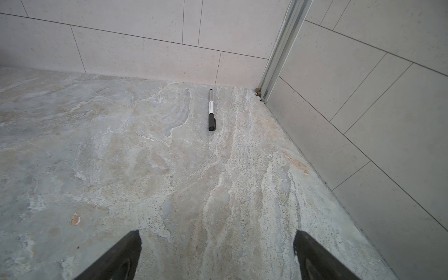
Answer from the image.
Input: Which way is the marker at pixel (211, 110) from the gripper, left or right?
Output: Left, I think.
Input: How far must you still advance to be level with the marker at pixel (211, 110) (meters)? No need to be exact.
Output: 0.26 meters along the approach axis.
